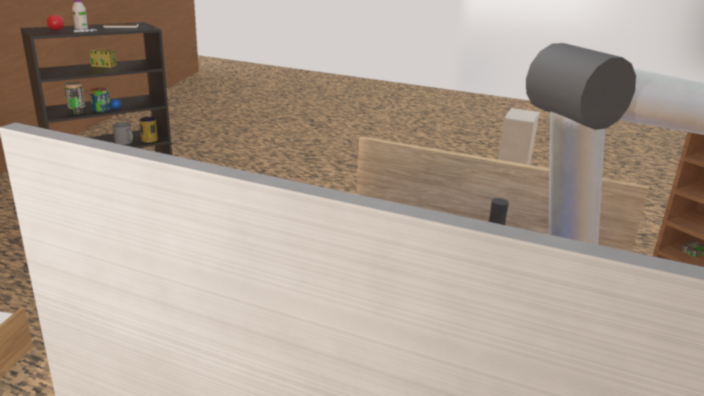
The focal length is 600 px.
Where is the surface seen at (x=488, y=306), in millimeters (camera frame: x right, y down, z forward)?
(110, 88, 483)

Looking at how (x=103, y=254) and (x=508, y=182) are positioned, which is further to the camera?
(x=508, y=182)

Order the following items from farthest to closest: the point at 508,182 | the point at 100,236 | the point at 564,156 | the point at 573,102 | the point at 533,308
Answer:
1. the point at 508,182
2. the point at 564,156
3. the point at 573,102
4. the point at 100,236
5. the point at 533,308

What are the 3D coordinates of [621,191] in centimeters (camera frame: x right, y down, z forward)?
(64.1, -1.6, 142.2)

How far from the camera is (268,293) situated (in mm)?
574

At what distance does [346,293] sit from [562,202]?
51.9 cm

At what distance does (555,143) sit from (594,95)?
0.11m

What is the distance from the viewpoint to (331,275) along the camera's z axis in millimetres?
535

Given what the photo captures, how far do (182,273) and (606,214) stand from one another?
1159 mm

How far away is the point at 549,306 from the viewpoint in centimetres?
46.2

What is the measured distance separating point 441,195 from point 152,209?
1.11 m

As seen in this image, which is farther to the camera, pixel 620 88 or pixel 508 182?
pixel 508 182

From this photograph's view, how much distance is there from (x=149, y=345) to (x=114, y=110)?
7.481 ft

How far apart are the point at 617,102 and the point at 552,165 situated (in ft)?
0.44

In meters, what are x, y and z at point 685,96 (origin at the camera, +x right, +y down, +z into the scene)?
(0.489, -0.149, 0.877)

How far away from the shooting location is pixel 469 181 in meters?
1.57

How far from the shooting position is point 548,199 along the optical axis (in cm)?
150.0

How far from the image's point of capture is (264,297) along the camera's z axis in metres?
0.58

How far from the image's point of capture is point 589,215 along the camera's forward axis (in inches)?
36.59

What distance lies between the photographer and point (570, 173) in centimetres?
89.7

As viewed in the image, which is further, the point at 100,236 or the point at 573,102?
the point at 573,102

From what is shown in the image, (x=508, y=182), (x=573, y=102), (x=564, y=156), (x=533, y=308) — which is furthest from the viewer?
(x=508, y=182)

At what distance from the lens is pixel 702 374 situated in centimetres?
43.3
